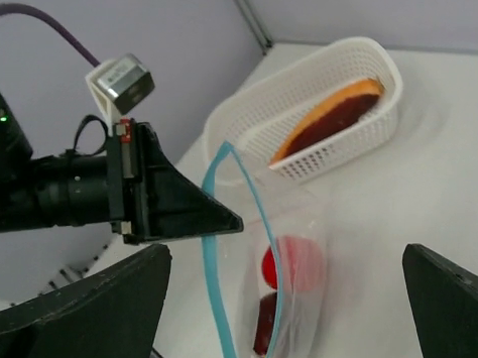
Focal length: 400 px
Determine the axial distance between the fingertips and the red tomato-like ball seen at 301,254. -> 8.2 in
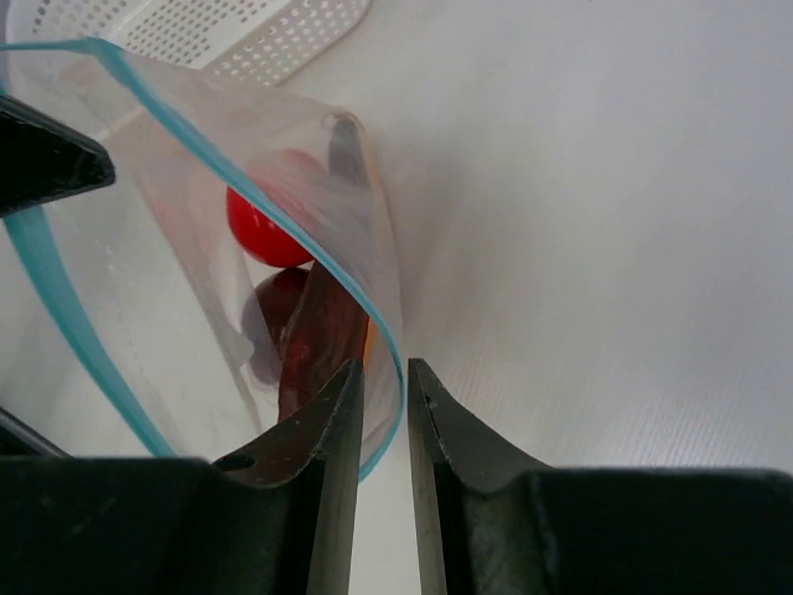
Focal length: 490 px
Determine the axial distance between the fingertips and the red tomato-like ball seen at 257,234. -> 6.6 in
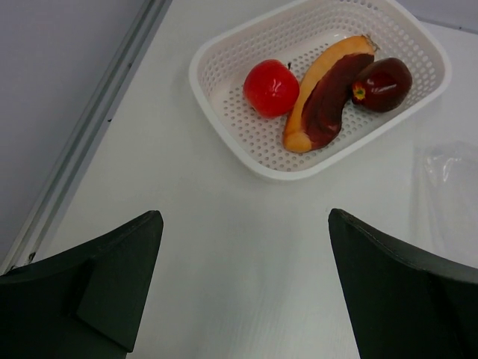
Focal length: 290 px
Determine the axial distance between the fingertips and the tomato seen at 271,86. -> 10.9 in
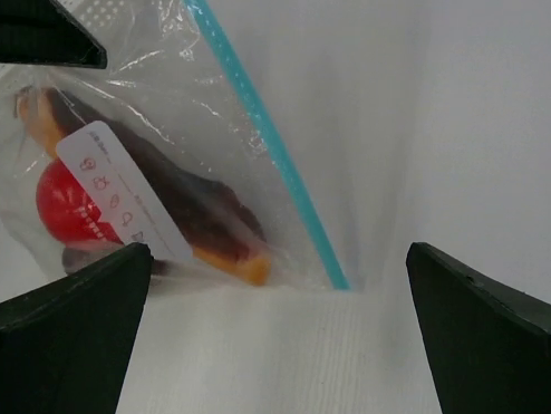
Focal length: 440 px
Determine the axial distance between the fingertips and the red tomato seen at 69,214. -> 4.6 in
